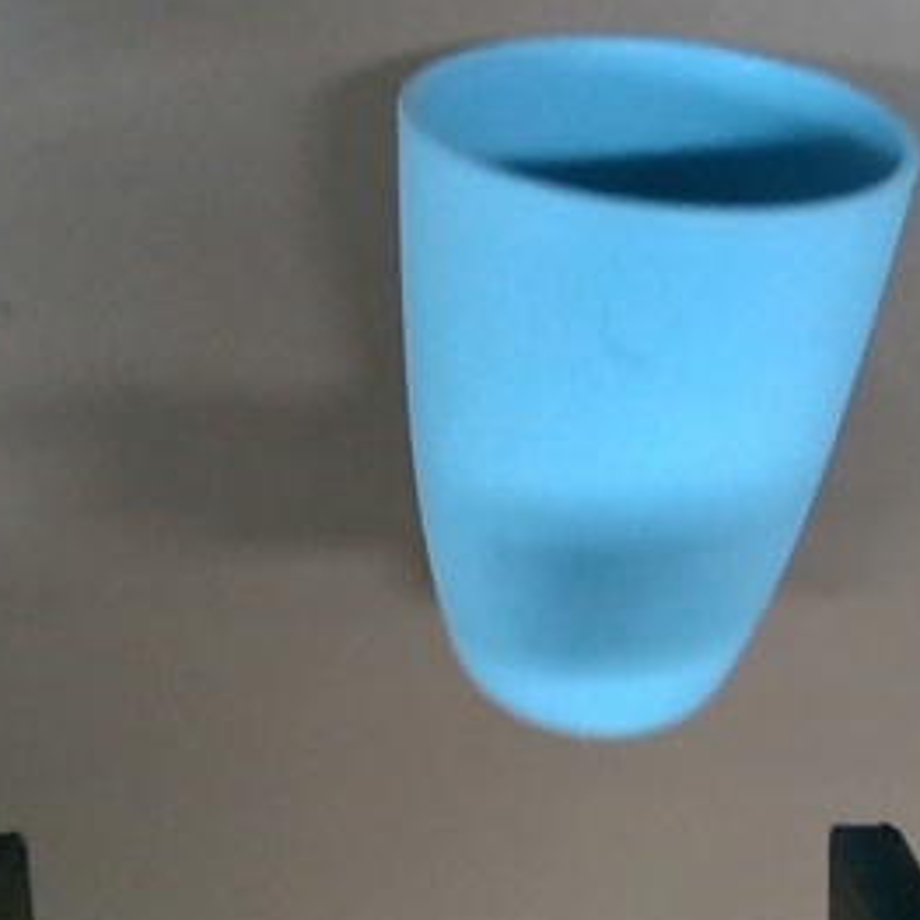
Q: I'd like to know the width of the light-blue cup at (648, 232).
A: Approximately 7.2 cm.
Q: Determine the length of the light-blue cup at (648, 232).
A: Approximately 12.3 cm.
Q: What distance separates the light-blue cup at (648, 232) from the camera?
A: Approximately 18.9 cm.
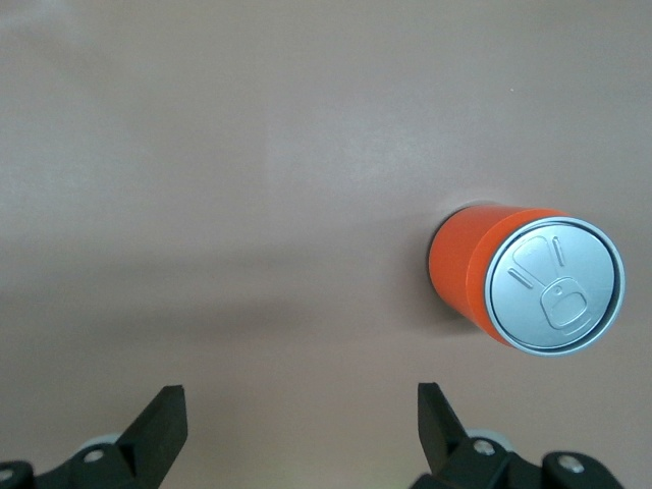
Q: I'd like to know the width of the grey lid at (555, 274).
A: Approximately 16.5 cm.
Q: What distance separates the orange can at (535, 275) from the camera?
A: Approximately 45.7 cm.
